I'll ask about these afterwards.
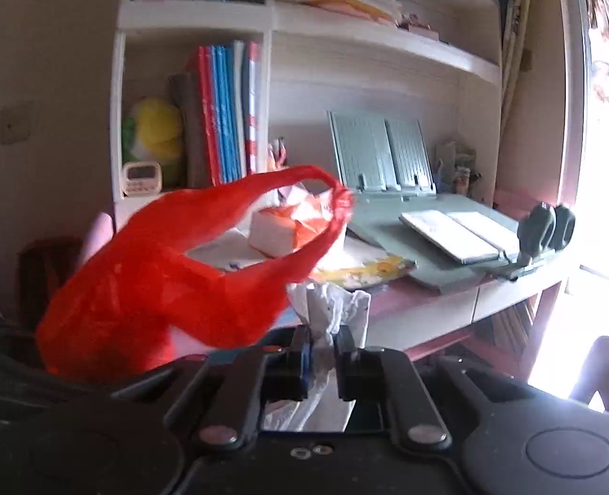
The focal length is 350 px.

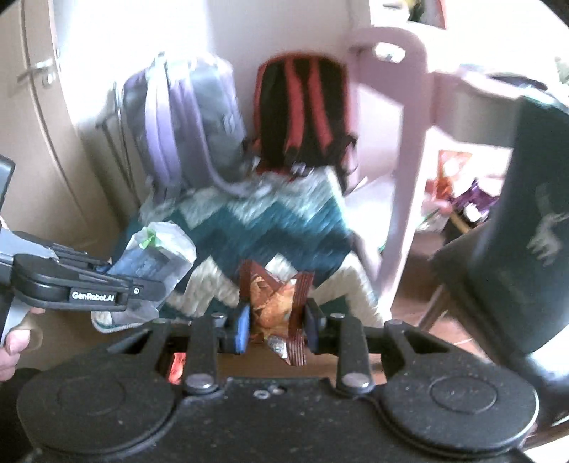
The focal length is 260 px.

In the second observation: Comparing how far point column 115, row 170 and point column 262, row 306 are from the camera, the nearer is point column 262, row 306.
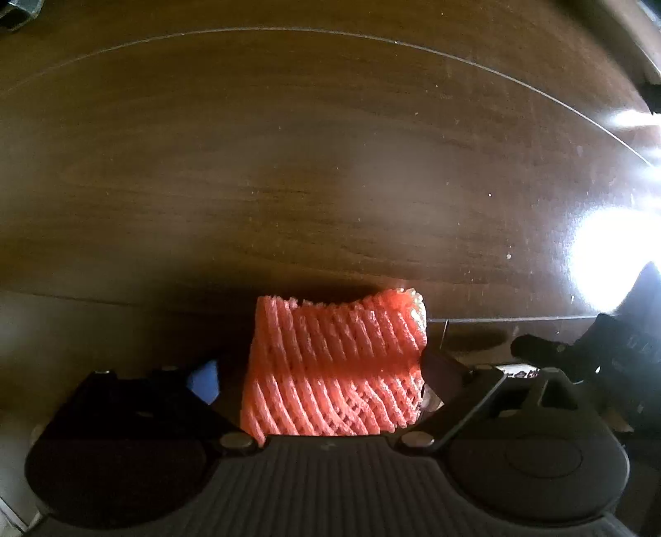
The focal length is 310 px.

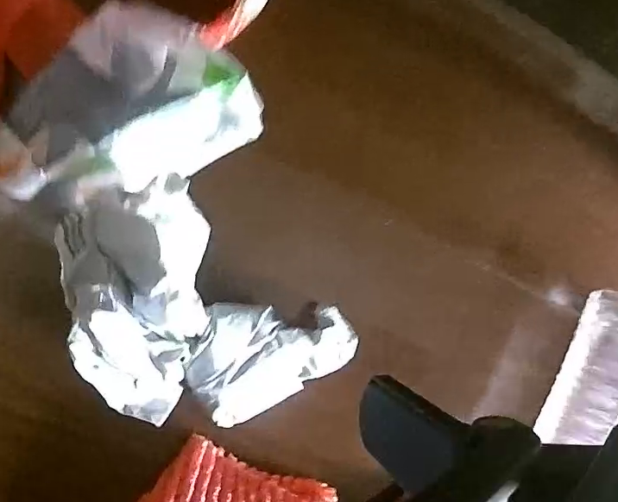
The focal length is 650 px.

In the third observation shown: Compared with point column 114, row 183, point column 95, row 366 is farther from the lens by 1.1 in.
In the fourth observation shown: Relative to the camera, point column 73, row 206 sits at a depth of 8.5 in.
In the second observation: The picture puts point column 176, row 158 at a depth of 23.5 in.
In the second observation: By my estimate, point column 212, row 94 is 22.1 in from the camera.
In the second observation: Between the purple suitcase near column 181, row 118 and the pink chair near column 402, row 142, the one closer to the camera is the pink chair.
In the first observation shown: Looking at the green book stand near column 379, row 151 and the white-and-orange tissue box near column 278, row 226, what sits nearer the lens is the white-and-orange tissue box.
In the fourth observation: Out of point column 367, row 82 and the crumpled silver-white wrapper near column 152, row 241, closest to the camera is the crumpled silver-white wrapper near column 152, row 241.
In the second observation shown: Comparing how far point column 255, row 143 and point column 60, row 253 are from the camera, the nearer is point column 60, row 253.
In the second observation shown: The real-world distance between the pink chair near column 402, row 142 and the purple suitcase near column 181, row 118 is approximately 19.2 in.
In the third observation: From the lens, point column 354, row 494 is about 1.8 in away.
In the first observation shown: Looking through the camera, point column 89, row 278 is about 6.4 in away.
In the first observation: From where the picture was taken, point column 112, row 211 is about 23.5 in away.
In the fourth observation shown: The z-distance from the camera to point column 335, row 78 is 11.8 in.
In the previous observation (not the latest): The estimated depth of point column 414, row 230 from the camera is 5.9 in.
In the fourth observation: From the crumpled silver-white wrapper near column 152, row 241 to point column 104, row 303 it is 1.0 in.
